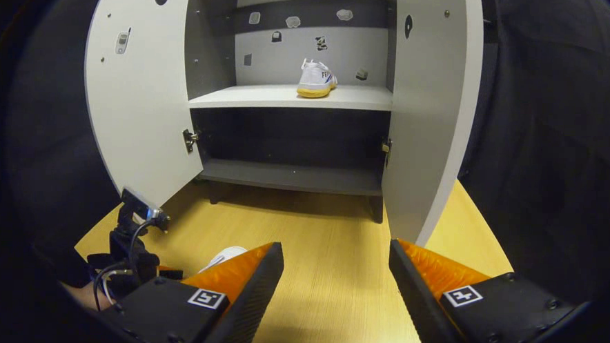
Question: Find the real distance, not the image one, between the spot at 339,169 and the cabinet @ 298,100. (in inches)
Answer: I'd say 9.0 in.

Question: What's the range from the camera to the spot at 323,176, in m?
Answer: Close to 0.513 m.

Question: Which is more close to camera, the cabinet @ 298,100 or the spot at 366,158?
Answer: The cabinet @ 298,100 is the nearer one.

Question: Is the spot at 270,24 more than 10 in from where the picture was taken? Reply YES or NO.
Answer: YES

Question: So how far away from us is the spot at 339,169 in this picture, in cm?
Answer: Its depth is about 53.7 cm.

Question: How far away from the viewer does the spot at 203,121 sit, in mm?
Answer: I'd say 525 mm.

